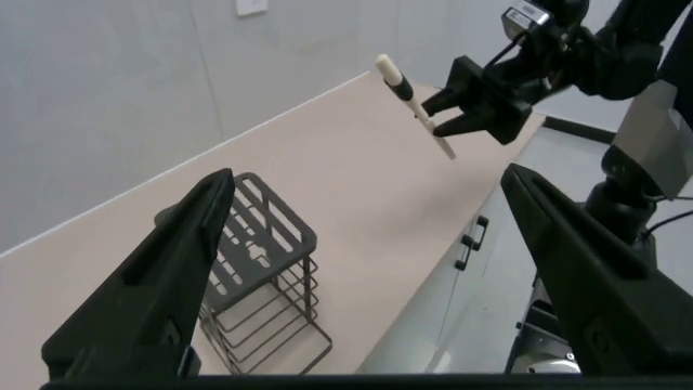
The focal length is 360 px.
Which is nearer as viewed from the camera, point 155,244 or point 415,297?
point 155,244

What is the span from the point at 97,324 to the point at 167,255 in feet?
0.076

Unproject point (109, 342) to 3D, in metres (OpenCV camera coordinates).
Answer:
(-0.044, 0.027, 0.066)

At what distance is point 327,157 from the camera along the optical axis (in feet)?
2.701

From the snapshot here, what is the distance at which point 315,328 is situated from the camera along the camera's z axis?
0.467 m

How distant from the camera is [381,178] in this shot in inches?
29.88

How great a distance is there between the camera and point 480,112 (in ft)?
1.365

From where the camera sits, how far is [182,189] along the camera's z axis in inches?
28.40

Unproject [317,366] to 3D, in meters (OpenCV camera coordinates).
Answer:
(-0.032, 0.205, 0.429)

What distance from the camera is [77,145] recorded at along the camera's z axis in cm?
59.2

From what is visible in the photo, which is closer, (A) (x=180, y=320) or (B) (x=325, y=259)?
(A) (x=180, y=320)

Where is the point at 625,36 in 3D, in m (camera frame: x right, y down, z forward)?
(0.326, -0.188, 0.403)

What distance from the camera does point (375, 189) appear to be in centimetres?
72.9

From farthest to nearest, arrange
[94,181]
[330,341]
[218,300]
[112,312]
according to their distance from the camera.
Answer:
[94,181] → [330,341] → [218,300] → [112,312]

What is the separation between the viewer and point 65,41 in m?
0.503

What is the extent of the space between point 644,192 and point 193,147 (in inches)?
32.69

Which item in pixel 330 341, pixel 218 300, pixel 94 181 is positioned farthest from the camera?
pixel 94 181

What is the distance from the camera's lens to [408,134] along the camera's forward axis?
916 mm

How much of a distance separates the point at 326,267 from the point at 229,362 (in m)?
0.195

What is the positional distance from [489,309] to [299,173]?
104.6 centimetres

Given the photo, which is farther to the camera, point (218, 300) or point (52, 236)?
point (52, 236)

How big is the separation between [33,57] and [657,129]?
836mm

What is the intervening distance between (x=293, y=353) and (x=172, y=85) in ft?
1.778
